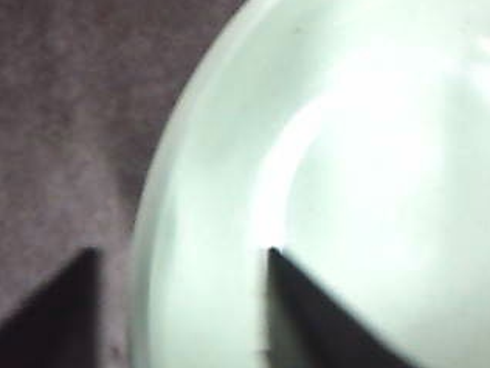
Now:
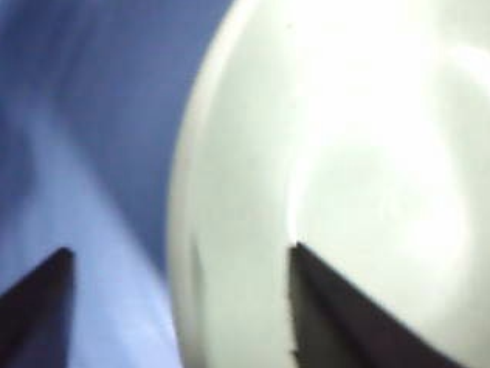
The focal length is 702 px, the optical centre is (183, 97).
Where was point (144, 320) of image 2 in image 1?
out of view
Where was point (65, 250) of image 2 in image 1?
on the gripper
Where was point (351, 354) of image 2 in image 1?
on the gripper
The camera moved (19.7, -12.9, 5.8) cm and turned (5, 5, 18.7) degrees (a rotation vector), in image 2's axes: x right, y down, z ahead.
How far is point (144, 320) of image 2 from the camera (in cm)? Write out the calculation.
Match in image 1: out of view, so can't triangulate
Depth ≈ 15.2 cm
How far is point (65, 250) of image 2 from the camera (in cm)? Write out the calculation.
Match in image 1: it moves with the camera, so can't triangulate
Depth ≈ 12.0 cm
